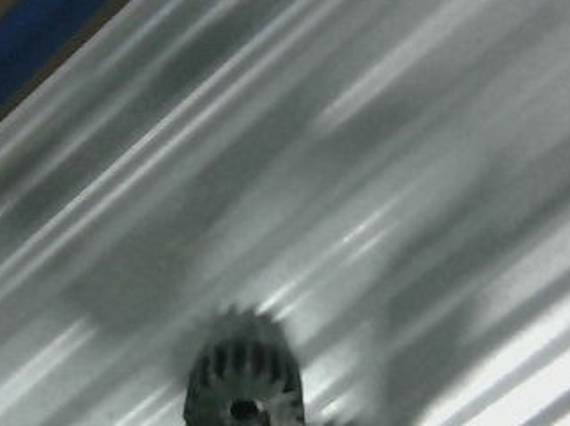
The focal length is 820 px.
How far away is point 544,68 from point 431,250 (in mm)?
36

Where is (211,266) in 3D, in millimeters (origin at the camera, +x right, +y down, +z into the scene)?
(-13, 10, 147)

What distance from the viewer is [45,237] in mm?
145

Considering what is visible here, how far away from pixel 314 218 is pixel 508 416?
0.179 ft

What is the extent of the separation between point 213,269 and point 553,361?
0.066 metres

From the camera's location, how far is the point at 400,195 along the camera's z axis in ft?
0.475

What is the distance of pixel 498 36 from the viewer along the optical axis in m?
0.139

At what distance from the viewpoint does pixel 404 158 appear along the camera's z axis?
143 mm

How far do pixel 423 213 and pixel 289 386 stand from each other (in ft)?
0.127

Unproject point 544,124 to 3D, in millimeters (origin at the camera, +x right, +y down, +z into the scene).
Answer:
(44, -15, 143)

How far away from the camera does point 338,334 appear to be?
15.1 centimetres

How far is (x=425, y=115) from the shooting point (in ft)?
0.465

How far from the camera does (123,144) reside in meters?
0.141

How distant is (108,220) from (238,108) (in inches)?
1.18

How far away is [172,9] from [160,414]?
74 millimetres

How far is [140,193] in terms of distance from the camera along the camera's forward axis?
5.64 inches

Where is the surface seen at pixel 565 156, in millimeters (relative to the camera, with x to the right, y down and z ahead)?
(49, -10, 144)

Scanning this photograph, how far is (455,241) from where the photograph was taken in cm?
14.7
